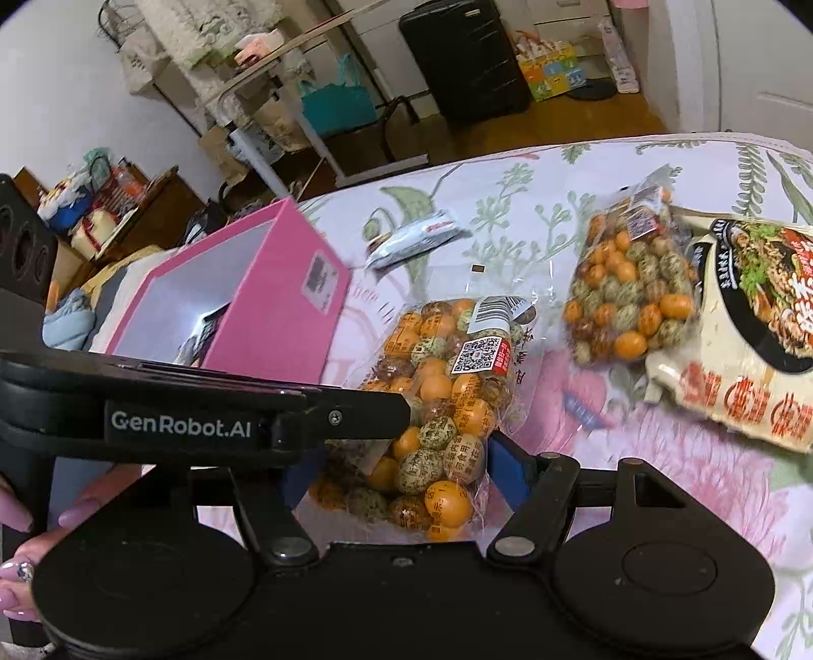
(1) If the robot picked up the small silver snack packet, which horizontal direction would it need to carry it to reach the pink box at x=264, y=305?
Solution: left
(2) The black suitcase at x=463, y=56 won't move. To reach it, does the pink box at x=264, y=305 go up or down in the image?
Solution: up
(3) What is the depth of the pink box at x=264, y=305 relative to the black suitcase at x=463, y=56, as seen from the camera: farther or closer?
Solution: closer
(4) quick one: in the image, would the small silver snack packet go down or up to get to the black suitcase at x=463, y=56?
Solution: up
(5) Determine if the black suitcase at x=463, y=56 sits right or left of the pink box at x=264, y=305 in the picture.
Solution: right
